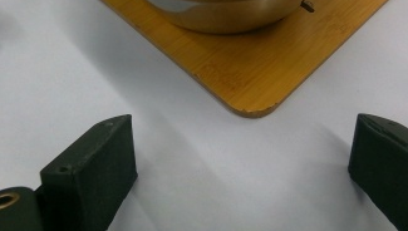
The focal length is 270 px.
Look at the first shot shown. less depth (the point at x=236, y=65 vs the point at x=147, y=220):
the point at x=147, y=220
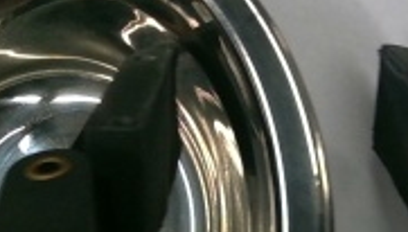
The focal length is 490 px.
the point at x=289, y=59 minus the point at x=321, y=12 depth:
-4.5 cm
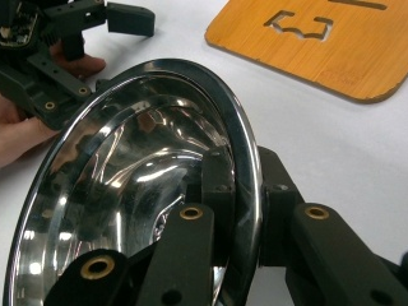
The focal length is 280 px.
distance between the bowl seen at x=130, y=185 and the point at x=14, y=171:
19.9 cm
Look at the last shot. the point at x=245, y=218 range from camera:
7.4 cm
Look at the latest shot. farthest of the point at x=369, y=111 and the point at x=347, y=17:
the point at x=347, y=17
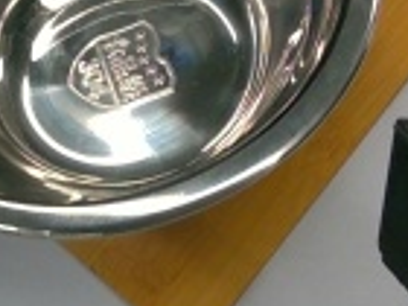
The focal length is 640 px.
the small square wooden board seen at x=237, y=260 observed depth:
16.9 cm
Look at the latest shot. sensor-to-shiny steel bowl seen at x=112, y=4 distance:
20.0 cm
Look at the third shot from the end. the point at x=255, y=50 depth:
8.3 cm
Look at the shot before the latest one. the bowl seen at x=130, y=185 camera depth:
16.2 cm
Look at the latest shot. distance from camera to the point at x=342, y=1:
14.6 cm
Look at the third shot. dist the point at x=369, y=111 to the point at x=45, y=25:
22.5 cm
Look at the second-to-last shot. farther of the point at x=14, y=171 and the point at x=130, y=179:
the point at x=14, y=171
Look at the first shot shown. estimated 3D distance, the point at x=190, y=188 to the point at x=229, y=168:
1.6 cm
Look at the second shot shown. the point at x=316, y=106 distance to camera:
12.2 cm
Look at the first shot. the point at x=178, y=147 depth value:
10.9 cm
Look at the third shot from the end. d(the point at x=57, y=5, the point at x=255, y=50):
5.5 cm
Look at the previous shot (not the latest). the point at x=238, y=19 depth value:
19.7 cm
